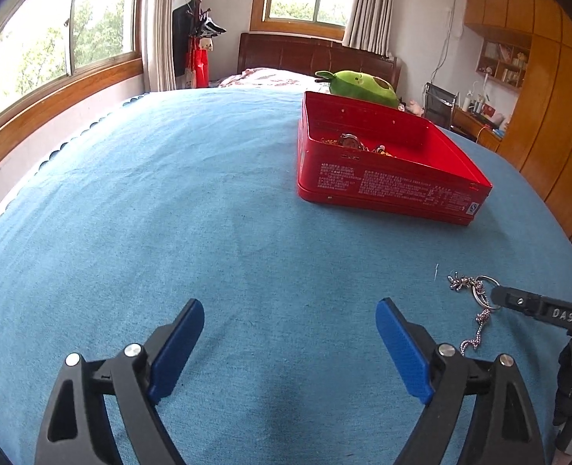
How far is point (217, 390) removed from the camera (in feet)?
0.389

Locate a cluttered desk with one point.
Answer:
[477,120]

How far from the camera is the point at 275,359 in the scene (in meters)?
0.137

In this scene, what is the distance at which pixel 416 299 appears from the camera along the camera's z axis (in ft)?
0.578

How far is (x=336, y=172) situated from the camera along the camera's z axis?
0.225m

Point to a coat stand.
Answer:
(196, 26)

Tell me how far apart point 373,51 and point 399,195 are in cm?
271.3

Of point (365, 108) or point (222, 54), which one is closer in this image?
point (365, 108)

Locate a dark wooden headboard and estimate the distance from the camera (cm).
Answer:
(312,58), 209.2 cm

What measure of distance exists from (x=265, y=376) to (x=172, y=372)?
77 millimetres

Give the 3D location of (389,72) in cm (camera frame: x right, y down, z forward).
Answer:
(115.4, -183.1, 208.0)

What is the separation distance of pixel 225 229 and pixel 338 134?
0.294 m

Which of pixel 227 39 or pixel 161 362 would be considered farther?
pixel 227 39

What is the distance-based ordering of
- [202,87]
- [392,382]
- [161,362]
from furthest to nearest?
[202,87] → [392,382] → [161,362]

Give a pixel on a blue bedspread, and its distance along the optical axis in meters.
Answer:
(172, 225), 0.206 meters

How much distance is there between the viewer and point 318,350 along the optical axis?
0.470ft

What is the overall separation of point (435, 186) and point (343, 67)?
2642 millimetres

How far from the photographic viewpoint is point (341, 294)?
0.575 ft

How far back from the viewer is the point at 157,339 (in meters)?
0.073

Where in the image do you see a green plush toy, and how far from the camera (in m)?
(361,85), 0.469 m

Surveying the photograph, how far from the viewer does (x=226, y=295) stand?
165 millimetres

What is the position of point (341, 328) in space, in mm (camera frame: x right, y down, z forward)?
(39, 67, 156)

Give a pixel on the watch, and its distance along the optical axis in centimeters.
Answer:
[350, 140], 32.4 centimeters
